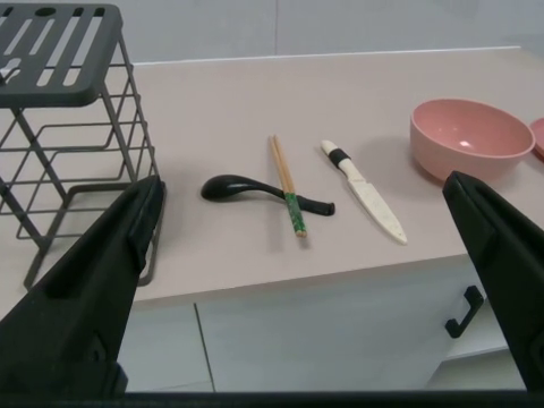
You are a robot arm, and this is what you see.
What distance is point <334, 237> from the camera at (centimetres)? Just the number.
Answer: 41.6
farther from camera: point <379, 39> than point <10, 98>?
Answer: yes
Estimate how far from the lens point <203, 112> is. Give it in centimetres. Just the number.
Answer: 63.4
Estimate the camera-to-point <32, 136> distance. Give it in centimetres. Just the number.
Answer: 38.6
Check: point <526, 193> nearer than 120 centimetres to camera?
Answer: yes
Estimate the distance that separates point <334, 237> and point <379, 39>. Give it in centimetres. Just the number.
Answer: 62.6
